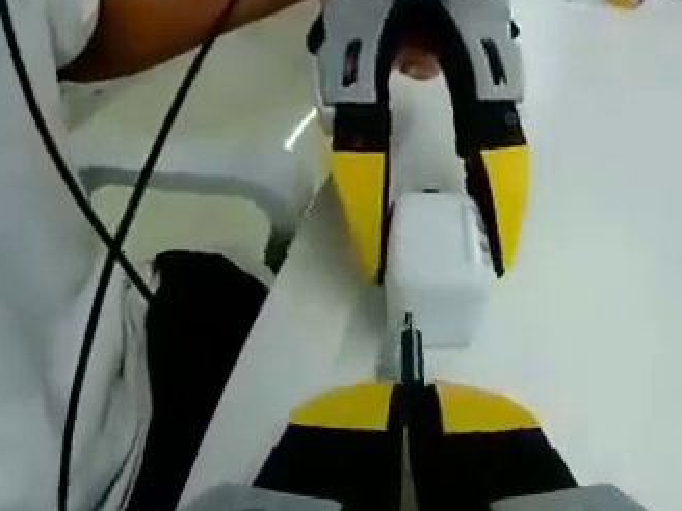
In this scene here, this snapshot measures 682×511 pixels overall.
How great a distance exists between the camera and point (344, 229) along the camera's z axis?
0.206 m

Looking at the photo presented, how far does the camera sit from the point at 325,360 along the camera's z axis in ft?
0.512

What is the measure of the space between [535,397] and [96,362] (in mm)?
258

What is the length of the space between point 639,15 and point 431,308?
88.1 cm

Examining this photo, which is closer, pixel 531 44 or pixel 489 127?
pixel 489 127

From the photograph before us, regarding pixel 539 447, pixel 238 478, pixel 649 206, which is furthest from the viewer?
pixel 649 206

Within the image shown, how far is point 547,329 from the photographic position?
156 mm

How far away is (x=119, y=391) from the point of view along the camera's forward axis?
0.264m

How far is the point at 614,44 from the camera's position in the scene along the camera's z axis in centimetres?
44.0

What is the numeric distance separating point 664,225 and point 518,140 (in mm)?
111

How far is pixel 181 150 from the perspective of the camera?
0.419m

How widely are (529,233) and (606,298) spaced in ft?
0.166

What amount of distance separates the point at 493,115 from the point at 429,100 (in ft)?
0.494

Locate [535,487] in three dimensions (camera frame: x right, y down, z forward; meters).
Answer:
(0.032, 0.043, 0.065)

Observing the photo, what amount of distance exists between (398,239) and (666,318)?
12.3cm

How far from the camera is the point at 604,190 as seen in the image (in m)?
0.218

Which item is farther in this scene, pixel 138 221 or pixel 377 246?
pixel 138 221

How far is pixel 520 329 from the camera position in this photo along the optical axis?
0.519ft

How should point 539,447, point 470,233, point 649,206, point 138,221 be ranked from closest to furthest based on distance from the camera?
point 539,447
point 470,233
point 649,206
point 138,221

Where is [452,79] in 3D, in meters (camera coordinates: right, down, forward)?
(0.051, -0.082, 0.188)

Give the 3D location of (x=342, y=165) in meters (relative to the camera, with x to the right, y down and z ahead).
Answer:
(0.000, -0.035, 0.168)

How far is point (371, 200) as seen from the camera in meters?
0.165

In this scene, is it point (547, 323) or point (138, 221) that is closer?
point (547, 323)
